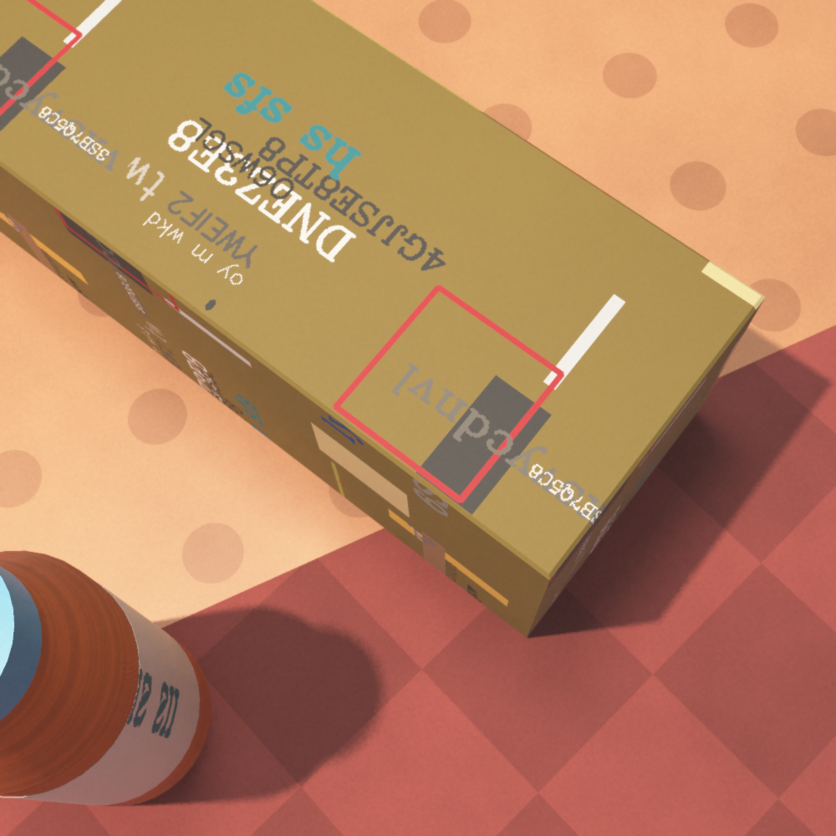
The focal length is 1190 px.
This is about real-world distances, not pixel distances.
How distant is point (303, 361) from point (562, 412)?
0.05 m

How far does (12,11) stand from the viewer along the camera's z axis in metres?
0.28

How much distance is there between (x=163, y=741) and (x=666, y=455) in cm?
14.7

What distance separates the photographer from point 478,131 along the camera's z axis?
264mm

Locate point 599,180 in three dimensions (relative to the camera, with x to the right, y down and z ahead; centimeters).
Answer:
(5.2, -6.9, 34.2)

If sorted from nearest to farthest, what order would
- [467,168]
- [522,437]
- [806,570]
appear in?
[522,437] < [467,168] < [806,570]

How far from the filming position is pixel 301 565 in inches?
12.08

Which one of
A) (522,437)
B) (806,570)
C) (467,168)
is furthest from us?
(806,570)

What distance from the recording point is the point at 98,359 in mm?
327

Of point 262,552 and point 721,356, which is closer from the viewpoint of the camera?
point 721,356

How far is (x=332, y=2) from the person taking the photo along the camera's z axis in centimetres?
36.5

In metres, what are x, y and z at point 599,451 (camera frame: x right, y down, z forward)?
(0.037, 0.007, 0.239)

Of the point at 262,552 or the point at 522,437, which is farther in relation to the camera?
the point at 262,552

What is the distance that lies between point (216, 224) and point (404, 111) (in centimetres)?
5.0

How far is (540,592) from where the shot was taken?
24.5cm

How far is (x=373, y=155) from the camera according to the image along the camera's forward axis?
26.3 cm

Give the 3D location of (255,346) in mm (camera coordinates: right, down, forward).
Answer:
(-34, -15, 248)

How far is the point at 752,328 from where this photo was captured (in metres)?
0.33

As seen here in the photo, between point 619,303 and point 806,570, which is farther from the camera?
point 806,570

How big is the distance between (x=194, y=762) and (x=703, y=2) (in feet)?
0.87

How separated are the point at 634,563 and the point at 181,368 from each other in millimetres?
131

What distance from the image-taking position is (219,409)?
1.055ft

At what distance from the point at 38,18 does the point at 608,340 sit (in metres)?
0.15
